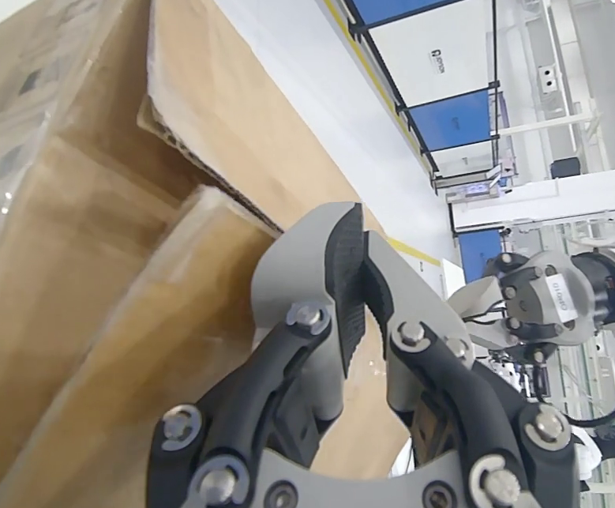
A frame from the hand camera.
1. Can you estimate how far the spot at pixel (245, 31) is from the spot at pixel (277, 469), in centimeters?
190.1 centimeters
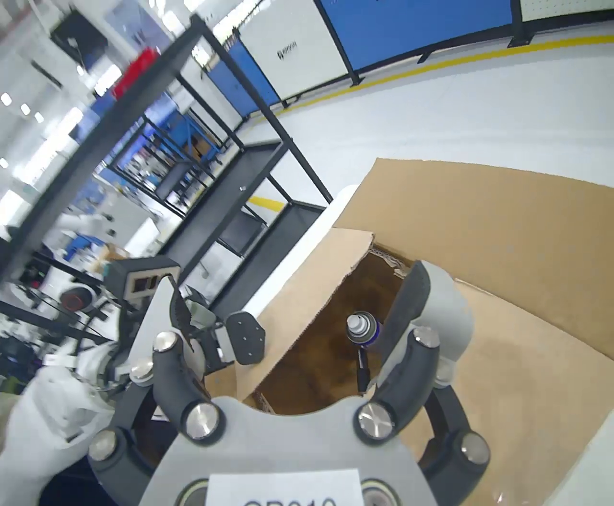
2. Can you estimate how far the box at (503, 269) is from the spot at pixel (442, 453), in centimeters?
18.3 centimeters
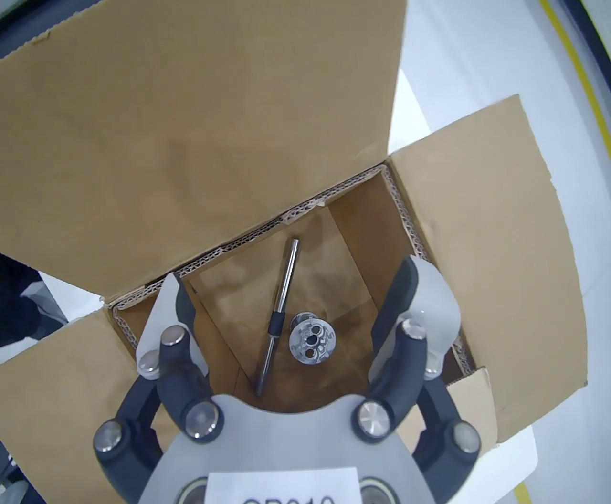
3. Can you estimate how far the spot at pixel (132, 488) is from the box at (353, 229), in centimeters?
26.6 centimeters
